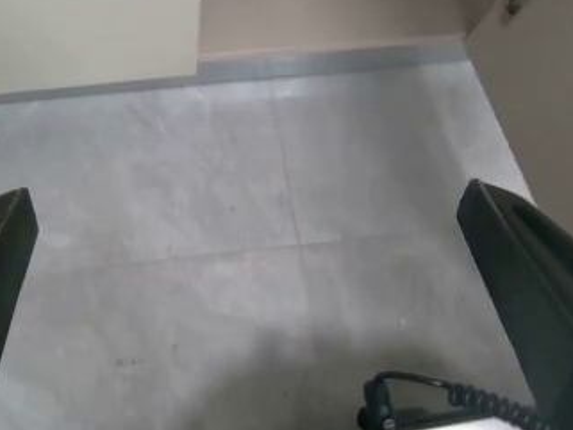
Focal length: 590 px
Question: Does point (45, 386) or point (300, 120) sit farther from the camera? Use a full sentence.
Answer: In this photo, of point (45, 386) and point (300, 120), the more distant one is point (300, 120).

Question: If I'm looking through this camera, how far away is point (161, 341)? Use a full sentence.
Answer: The distance from the camera to point (161, 341) comes out to 75.8cm.

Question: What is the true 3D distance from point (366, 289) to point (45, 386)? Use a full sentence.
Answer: A straight line from point (366, 289) to point (45, 386) would be 44.9cm long.

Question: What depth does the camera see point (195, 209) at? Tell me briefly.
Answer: The range from the camera to point (195, 209) is 82.2cm.

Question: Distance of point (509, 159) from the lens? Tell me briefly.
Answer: The distance from the camera to point (509, 159) is 93.5cm.

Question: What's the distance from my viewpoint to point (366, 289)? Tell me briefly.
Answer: From the viewpoint of this photo, point (366, 289) is 83.5cm away.

